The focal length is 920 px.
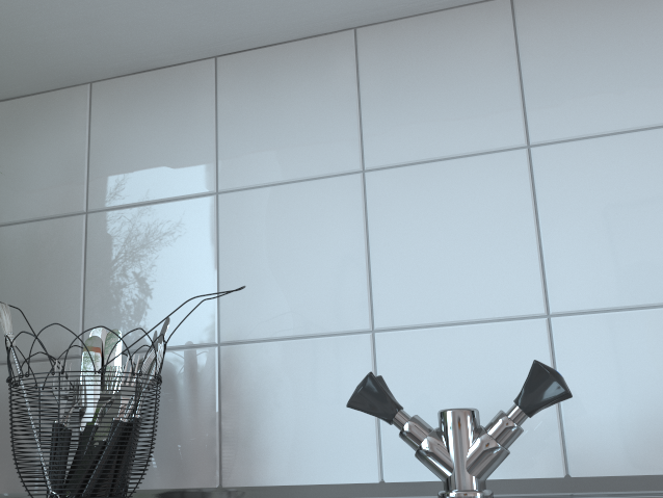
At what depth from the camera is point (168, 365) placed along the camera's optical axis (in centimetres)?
109

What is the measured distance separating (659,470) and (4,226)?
0.85 meters

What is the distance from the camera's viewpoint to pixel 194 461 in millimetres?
1055

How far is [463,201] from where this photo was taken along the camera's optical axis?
103cm

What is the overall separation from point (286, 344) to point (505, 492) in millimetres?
283

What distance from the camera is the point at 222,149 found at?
114 centimetres

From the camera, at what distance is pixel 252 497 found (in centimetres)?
102

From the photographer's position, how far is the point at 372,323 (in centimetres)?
103

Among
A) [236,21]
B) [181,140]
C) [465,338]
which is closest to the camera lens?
[465,338]

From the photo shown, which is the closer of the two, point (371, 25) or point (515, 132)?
point (515, 132)

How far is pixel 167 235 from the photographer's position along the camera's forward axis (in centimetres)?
113

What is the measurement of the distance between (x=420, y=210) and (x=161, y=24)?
38 centimetres

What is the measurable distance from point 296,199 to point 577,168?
0.32 metres

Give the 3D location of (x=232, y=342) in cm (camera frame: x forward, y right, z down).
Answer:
(108, -12, 11)

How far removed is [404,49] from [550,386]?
452 mm

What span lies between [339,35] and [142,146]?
0.29 metres

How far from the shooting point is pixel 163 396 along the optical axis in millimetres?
1085

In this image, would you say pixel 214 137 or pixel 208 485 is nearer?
pixel 208 485

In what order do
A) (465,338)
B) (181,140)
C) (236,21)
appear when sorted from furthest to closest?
(181,140)
(236,21)
(465,338)

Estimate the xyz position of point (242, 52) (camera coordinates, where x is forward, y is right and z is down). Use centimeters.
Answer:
(116, -11, -25)

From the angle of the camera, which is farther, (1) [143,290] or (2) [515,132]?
(1) [143,290]

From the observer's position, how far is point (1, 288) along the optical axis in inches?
47.0

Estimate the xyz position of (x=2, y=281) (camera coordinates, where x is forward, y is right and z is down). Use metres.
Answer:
(1.19, -0.43, 0.04)
